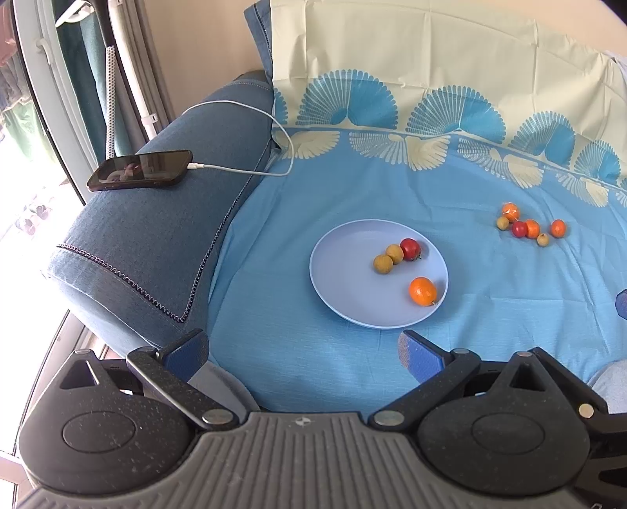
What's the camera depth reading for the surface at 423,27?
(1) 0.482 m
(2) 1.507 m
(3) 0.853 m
(1)
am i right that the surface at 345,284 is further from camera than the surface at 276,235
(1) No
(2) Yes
(1)
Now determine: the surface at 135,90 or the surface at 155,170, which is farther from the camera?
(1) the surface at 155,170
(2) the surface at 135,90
(2)
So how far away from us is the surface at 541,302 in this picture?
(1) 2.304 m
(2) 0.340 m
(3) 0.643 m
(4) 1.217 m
(2)
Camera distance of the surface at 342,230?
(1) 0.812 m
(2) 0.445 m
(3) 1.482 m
(2)
